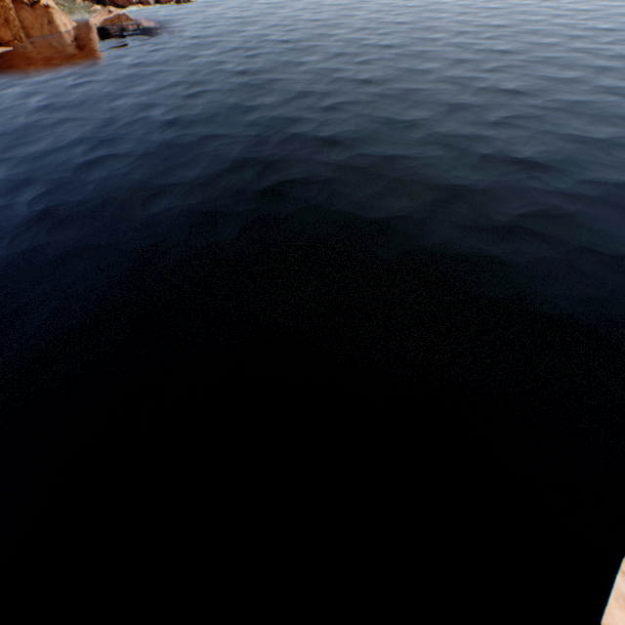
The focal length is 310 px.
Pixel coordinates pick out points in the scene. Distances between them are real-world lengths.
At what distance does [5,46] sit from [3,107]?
134 ft

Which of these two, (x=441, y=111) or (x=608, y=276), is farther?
(x=441, y=111)

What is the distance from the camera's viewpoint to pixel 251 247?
2303 cm

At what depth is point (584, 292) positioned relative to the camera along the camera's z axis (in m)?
19.6

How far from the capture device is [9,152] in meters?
33.8

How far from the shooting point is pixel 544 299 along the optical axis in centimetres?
1934

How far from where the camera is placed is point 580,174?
93.0 feet

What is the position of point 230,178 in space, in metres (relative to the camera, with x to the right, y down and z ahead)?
(-7.68, -12.64, 29.42)

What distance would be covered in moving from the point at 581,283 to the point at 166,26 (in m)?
97.7

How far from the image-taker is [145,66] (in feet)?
173

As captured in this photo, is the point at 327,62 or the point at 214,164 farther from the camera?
the point at 327,62

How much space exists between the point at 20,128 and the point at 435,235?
49.8m

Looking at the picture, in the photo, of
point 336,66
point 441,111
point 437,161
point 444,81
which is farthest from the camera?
point 336,66

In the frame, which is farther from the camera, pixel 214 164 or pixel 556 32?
pixel 556 32

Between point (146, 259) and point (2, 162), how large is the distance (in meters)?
25.4

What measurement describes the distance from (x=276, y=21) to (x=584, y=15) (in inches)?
2721

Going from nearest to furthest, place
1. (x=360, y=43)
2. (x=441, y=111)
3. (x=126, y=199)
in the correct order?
(x=126, y=199), (x=441, y=111), (x=360, y=43)

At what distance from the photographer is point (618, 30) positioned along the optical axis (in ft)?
198

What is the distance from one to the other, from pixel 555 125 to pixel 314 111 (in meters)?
27.4

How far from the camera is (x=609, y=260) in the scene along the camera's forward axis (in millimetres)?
21391

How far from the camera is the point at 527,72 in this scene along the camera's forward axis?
46.2 meters

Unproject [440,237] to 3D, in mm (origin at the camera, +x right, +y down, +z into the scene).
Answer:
(9567, -5566, 23281)

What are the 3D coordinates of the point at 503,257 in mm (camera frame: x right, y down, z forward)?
(13326, -3851, 21812)
